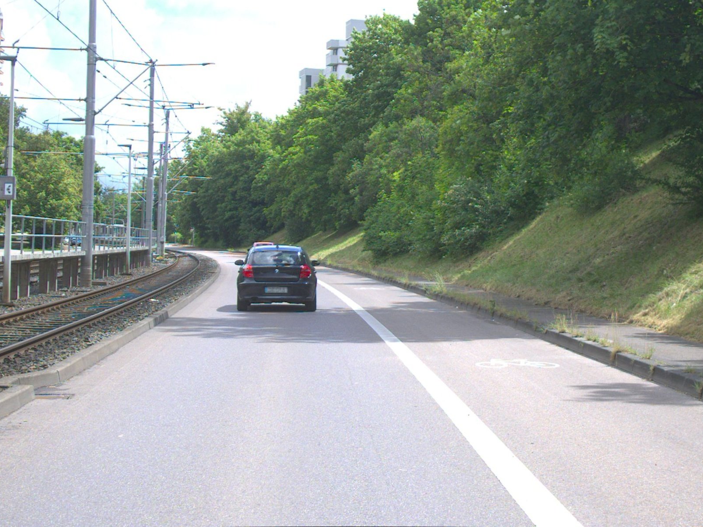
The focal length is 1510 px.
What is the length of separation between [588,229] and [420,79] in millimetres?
38901

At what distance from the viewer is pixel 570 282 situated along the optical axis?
34359mm

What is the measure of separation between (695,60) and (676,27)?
1.88m

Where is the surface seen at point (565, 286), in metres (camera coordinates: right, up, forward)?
(4.86, -0.52, 34.21)

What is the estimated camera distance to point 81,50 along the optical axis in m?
47.6

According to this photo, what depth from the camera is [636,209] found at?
39.4 metres

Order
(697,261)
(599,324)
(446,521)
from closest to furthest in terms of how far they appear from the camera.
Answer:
(446,521) < (599,324) < (697,261)

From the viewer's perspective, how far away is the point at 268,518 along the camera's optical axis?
27.6 ft

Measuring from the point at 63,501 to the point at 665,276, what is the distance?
20810 mm

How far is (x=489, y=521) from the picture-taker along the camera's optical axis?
830 cm

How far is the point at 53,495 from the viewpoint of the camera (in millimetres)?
9023

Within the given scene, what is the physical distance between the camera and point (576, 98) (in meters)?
30.2

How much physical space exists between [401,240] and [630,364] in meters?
54.2

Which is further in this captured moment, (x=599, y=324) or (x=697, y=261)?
(x=697, y=261)

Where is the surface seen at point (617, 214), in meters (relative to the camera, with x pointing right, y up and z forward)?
(7.18, 1.30, 40.61)

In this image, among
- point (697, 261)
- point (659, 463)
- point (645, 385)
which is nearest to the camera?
point (659, 463)

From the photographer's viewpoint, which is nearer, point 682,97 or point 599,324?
point 599,324

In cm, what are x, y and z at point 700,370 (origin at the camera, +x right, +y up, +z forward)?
(361, -110, 1564)

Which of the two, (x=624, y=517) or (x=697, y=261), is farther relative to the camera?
(x=697, y=261)

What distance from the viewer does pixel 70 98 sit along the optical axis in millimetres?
47585

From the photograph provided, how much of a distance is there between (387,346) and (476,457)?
11338 mm

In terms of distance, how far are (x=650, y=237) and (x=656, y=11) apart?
23.7ft

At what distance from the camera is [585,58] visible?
29.4 meters
